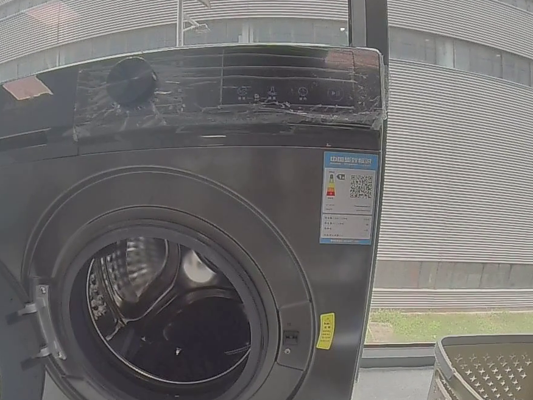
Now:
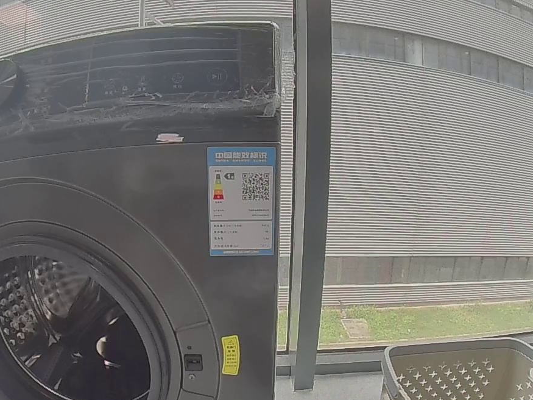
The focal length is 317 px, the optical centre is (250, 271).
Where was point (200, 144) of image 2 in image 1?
[318, 149]
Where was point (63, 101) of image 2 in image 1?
[198, 101]
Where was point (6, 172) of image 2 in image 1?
[132, 160]
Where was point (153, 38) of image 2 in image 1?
[279, 54]
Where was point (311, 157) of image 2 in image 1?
hidden
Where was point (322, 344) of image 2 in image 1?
[367, 340]
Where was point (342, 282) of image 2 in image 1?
[387, 280]
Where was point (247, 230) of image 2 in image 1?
[351, 223]
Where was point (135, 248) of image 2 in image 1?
[253, 234]
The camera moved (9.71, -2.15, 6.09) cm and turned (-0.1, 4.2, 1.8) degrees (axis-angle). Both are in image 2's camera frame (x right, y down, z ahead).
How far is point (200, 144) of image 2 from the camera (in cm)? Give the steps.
Same point in image 1: (318, 149)
Lens distortion: too large to triangulate
Estimated depth ≈ 29.3 cm
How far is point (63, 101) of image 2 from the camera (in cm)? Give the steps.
Same point in image 1: (198, 101)
Lens distortion: too large to triangulate
Estimated depth ≈ 26.6 cm
